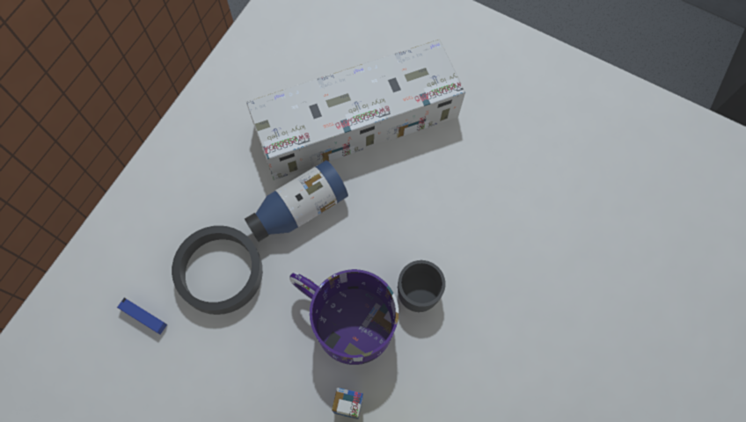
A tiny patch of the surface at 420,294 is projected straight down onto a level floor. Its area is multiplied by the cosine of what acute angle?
0°
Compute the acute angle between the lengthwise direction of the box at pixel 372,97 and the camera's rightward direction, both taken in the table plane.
21°
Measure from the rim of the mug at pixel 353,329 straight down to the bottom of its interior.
0.068 m
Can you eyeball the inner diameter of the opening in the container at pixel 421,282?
0.043 m
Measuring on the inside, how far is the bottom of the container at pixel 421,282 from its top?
0.034 m
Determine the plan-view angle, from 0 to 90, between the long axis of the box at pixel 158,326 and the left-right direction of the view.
30°
